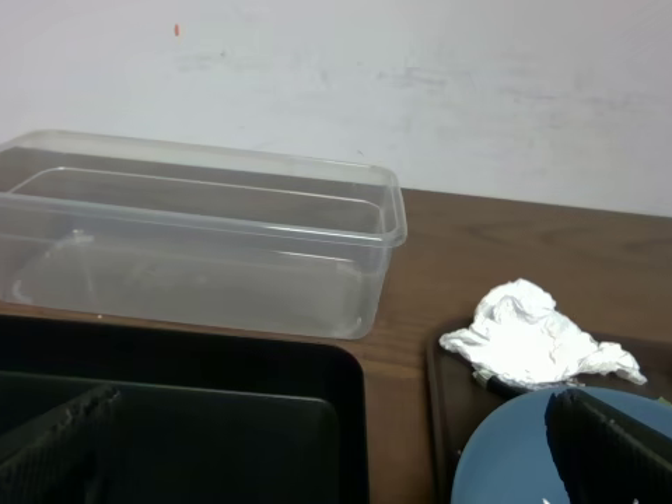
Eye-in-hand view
Under 50 inches from the camera, the spot at (58, 91)? Return JSON.
Answer:
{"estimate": true}
How far away from the viewer does the spot at (357, 324) sit, in inches? A rough figure will do. Return JSON.
Answer:
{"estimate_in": 14}
I'd like the distance from the camera to the spot at (189, 112). Use inches. A rough figure will do. Return JSON.
Answer:
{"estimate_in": 22}
How much distance lies between the spot at (357, 324) and the spot at (58, 91), point to point, in inches? A rough figure will do. Return JSON.
Answer:
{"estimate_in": 19}
does the spot at (345, 157) sit closer to the lens than the spot at (580, 479) does
Return JSON.
Answer:
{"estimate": false}
How big is the depth gap between the spot at (641, 389) and the spot at (164, 434), in inches? A rough figure will do. Return JSON.
Answer:
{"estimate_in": 3}
